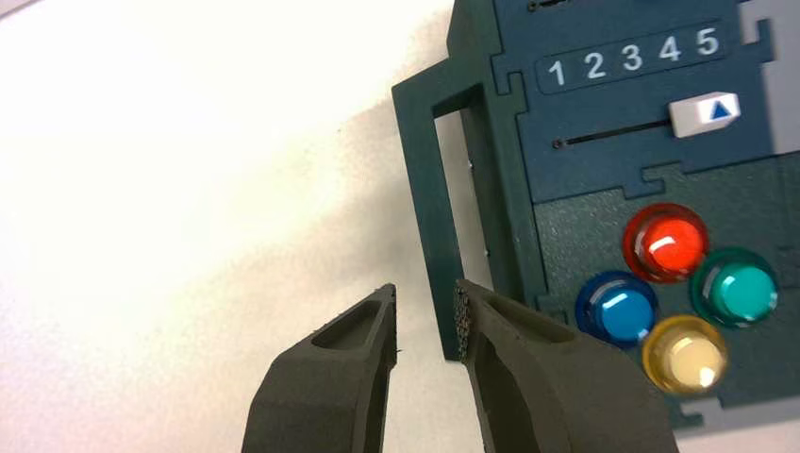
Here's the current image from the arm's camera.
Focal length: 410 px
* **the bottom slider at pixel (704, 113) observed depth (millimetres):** 150
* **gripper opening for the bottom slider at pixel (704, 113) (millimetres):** 15
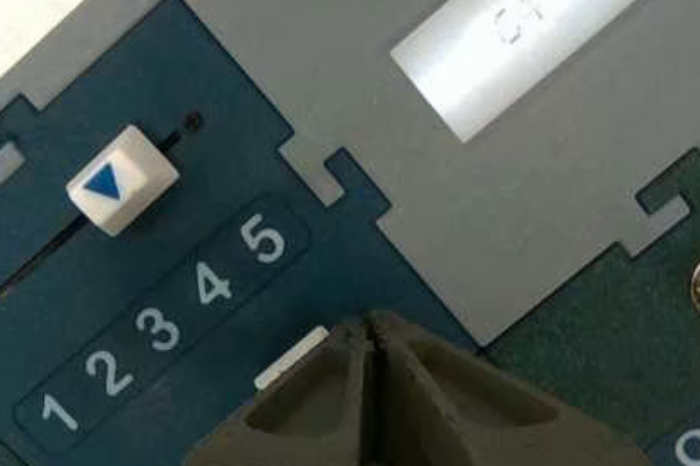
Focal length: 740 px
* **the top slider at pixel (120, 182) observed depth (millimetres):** 141
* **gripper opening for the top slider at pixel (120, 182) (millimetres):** 19
